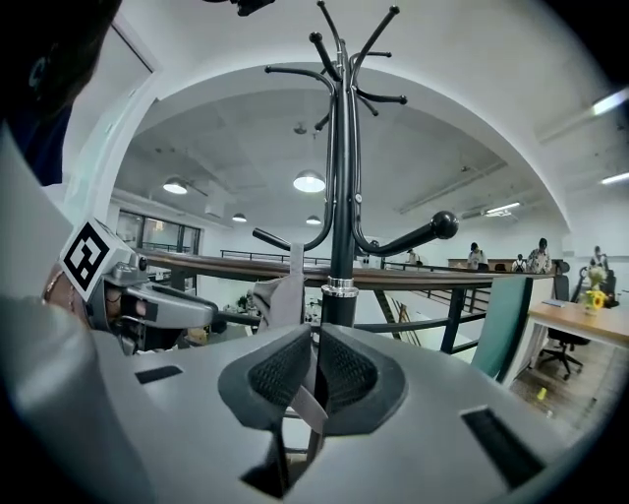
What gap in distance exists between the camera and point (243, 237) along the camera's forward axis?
5.335m

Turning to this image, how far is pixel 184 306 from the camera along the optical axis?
0.120 metres

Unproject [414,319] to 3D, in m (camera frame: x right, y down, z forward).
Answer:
(3.105, 2.180, 3.944)

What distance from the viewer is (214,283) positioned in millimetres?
3842

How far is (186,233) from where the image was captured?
173.81 inches

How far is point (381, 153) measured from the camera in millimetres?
2797

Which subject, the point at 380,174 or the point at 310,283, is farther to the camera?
the point at 380,174

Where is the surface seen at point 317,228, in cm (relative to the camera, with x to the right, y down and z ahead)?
(7.1, -74.5, 508.6)

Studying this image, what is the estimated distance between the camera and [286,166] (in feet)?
10.263

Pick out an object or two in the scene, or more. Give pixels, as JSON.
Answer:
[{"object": "grey tote bag", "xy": [273, 300]}]

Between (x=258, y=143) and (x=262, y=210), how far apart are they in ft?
8.808

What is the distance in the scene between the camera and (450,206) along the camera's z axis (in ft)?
12.251

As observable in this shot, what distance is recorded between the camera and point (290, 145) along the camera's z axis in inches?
98.13

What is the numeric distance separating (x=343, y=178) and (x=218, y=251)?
6305 mm

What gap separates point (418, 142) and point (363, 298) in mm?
4029

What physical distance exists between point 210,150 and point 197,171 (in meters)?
1.047

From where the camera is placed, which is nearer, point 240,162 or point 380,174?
point 240,162

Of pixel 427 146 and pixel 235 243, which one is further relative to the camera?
pixel 235 243
